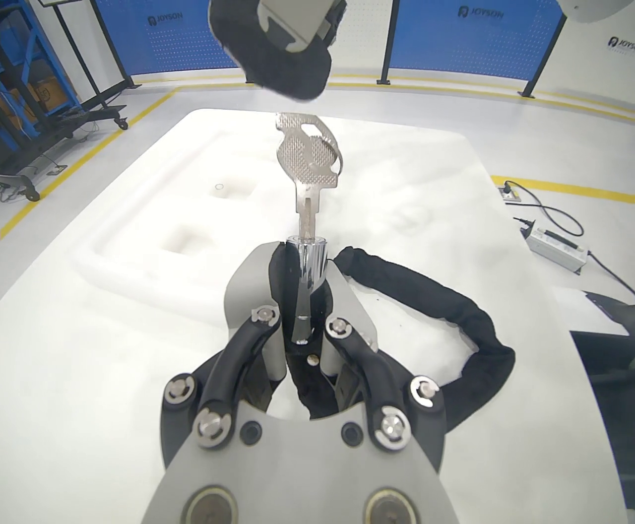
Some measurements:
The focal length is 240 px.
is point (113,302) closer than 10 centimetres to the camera No
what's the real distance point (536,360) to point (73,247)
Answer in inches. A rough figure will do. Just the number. 18
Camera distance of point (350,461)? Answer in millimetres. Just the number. 53
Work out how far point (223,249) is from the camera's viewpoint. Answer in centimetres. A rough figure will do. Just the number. 23
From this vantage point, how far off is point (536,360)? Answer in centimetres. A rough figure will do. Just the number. 20
